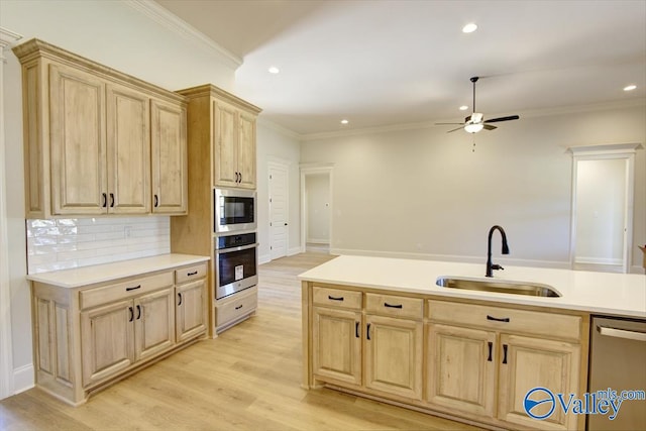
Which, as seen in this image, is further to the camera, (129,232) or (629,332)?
(129,232)

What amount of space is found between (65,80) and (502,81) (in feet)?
18.5

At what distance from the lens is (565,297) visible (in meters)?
1.66

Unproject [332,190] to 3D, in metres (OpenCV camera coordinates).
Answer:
(0.27, -0.71, 8.09)

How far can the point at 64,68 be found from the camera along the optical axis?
7.04 ft

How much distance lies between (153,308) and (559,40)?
214 inches

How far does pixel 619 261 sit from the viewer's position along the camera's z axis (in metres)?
6.94

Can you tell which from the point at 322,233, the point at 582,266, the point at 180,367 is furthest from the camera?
the point at 322,233

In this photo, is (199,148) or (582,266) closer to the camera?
(199,148)

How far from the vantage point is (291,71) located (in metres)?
4.39

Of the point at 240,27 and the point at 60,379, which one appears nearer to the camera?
the point at 60,379

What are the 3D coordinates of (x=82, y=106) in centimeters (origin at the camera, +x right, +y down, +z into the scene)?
(-189, -85, 226)

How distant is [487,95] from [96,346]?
260 inches

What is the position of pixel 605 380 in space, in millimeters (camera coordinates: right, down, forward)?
(1508, 880, 1545)

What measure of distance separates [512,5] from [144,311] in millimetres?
4559

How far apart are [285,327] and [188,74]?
323 cm

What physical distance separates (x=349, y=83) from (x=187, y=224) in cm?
343

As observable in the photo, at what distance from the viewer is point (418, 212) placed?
7.21m

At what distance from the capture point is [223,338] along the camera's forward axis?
3.16 m

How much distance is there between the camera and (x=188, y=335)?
288 cm

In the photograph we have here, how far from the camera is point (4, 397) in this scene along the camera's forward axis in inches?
83.6

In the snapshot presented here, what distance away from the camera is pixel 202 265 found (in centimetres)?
304

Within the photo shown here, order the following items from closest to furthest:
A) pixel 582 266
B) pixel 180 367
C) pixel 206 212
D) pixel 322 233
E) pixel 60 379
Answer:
pixel 60 379, pixel 180 367, pixel 206 212, pixel 582 266, pixel 322 233
